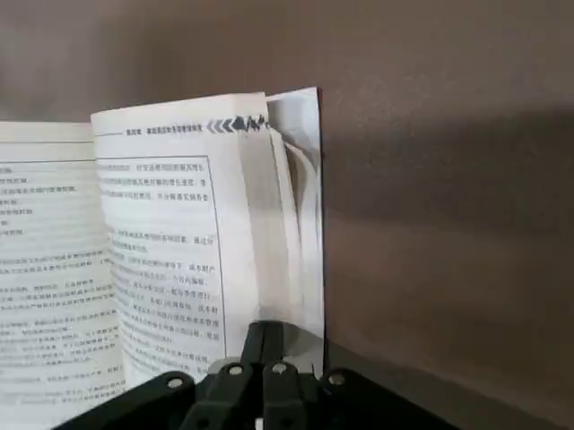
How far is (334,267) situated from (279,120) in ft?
0.195

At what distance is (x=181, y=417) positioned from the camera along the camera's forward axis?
0.080 meters

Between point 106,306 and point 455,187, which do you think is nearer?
point 455,187

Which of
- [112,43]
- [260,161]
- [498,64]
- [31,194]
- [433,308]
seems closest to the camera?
[498,64]

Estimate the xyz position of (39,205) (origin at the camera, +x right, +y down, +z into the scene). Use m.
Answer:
(-0.129, -0.006, 0.179)

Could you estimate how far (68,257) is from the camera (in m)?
0.185

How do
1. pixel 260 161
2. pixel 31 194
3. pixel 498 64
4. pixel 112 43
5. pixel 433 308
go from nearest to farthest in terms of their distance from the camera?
pixel 498 64 → pixel 433 308 → pixel 260 161 → pixel 31 194 → pixel 112 43

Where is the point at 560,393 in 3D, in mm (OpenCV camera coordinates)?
(68, 44, 86)

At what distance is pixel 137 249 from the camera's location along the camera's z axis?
6.68 inches

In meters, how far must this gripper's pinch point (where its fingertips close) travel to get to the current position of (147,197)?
0.084

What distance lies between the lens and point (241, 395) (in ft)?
0.321

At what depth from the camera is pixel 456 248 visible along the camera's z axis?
0.323ft

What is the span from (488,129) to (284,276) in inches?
3.42

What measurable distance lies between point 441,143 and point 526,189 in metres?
0.024

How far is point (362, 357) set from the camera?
5.04 inches

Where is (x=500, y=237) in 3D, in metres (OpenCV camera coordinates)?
(0.055, 0.006, 0.090)

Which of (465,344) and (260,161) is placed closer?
(465,344)

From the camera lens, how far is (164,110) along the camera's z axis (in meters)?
0.142

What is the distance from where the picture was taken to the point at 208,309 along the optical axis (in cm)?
15.2

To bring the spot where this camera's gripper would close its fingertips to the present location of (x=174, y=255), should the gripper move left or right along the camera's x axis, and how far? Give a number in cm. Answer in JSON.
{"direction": "left", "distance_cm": 4.3}

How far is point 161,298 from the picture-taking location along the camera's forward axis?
166mm

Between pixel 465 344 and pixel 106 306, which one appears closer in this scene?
pixel 465 344

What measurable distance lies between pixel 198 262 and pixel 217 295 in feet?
0.053

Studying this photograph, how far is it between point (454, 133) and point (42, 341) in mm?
215

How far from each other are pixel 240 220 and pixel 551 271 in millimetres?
99

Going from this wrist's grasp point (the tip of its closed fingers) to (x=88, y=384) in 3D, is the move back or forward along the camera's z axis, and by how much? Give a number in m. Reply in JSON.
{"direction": "forward", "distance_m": 0.041}

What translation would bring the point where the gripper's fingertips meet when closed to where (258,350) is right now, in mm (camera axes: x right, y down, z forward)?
(-2, -6, -32)
